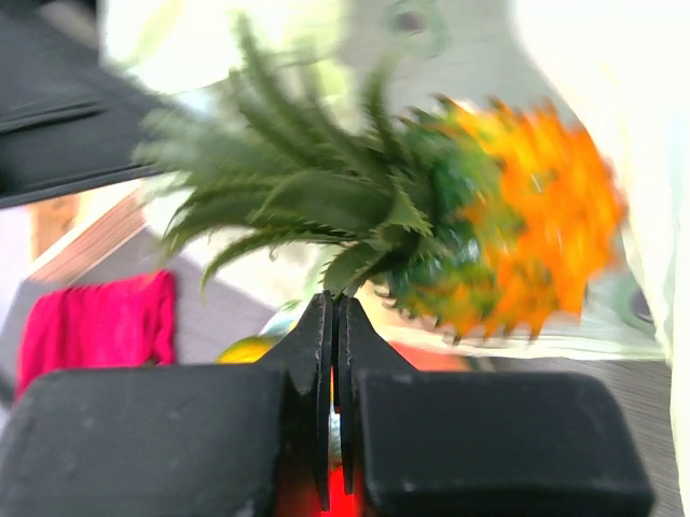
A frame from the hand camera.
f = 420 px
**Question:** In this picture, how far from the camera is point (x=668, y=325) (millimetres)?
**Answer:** Roughly 242 millimetres from the viewpoint.

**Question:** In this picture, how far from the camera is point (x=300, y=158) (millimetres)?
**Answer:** Roughly 142 millimetres from the viewpoint.

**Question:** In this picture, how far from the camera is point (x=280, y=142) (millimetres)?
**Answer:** Roughly 141 millimetres from the viewpoint.

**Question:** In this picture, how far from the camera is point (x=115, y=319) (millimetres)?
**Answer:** Roughly 465 millimetres from the viewpoint.

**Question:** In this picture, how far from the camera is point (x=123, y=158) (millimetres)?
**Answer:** Roughly 139 millimetres from the viewpoint.

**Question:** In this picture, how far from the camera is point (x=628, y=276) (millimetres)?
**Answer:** Roughly 256 millimetres from the viewpoint.

